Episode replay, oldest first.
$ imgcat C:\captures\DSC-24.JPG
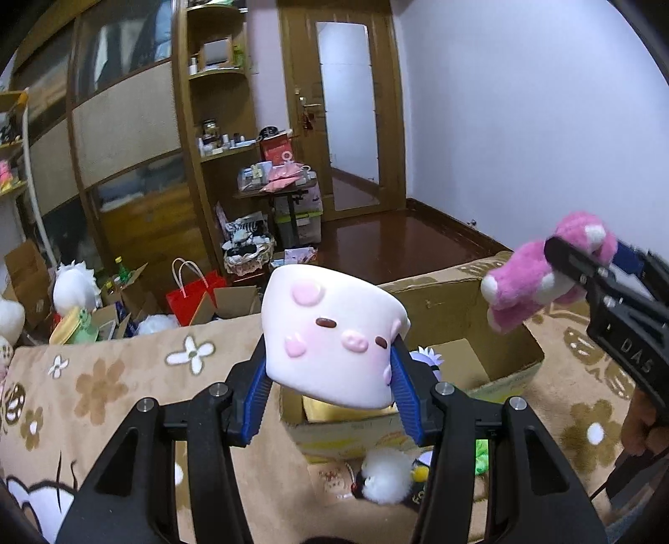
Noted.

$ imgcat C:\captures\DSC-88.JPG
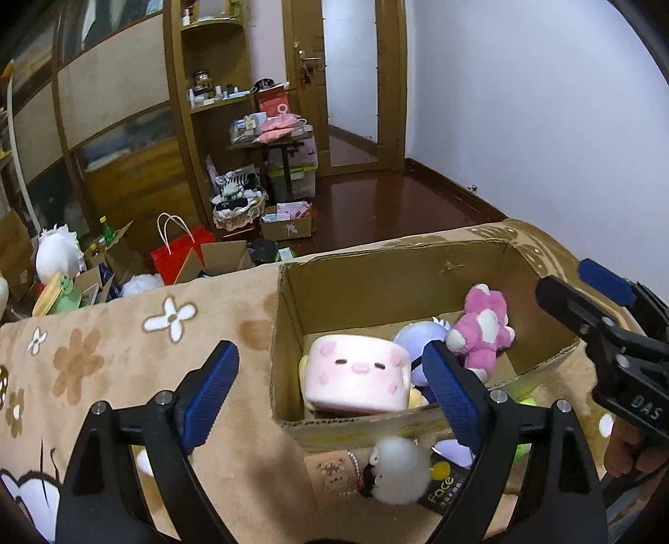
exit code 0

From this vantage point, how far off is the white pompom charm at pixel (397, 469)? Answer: ~141 mm
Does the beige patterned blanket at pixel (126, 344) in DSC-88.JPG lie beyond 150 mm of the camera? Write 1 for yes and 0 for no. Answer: 1
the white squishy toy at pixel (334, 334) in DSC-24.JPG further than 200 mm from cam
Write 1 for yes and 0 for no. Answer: 0
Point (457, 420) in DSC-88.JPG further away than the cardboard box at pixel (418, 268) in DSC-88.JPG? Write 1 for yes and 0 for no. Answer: 0
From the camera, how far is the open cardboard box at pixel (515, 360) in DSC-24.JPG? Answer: ~220 mm
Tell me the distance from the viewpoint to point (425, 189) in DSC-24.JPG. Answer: ~1909 mm
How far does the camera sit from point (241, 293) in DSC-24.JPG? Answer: ~835 mm
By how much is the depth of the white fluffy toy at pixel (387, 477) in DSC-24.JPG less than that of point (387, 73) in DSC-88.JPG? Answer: 1301 mm
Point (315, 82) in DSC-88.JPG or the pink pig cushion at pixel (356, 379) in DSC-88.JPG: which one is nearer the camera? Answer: The pink pig cushion at pixel (356, 379) in DSC-88.JPG
